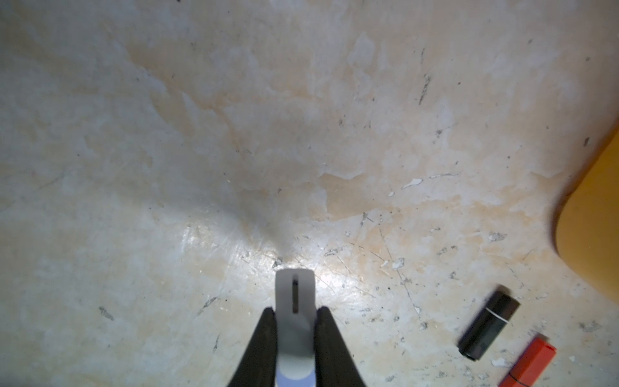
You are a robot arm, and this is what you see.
In the real scene, the white usb flash drive at [295, 288] and the table at [201, 133] are separated by ten centimetres, point to point.
The depth at the white usb flash drive at [295, 288] is nine centimetres.
Depth-wise, of point [528, 266] and point [49, 226], the nearer is point [49, 226].
In this image, the depth of point [202, 288] is roughly fourteen centimetres.
In camera coordinates, the table at [201, 133] has a depth of thirteen centimetres.
